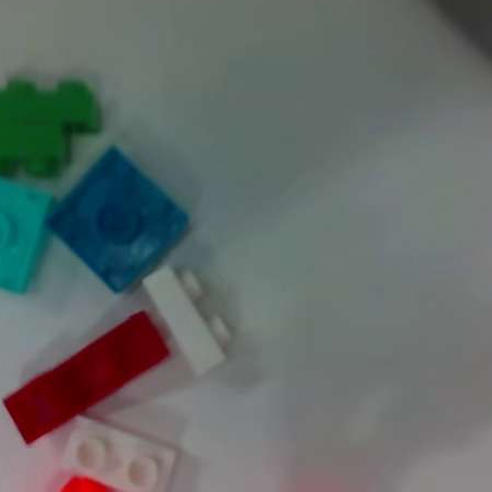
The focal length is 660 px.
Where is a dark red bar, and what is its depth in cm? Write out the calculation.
Pixel: (132, 347)
Opposite edges: (15, 422), (157, 332)
Apparent size = sqrt((157 - 15)^2 + (422 - 332)^2) = 168 px
Real size ≈ 4.8 cm
Distance from the camera = focal length * real size / apparent size = 660 * 4.8 / 168 = 18.9 cm
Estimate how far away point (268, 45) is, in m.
0.206
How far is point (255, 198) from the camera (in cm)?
20.2
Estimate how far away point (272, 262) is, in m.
0.200
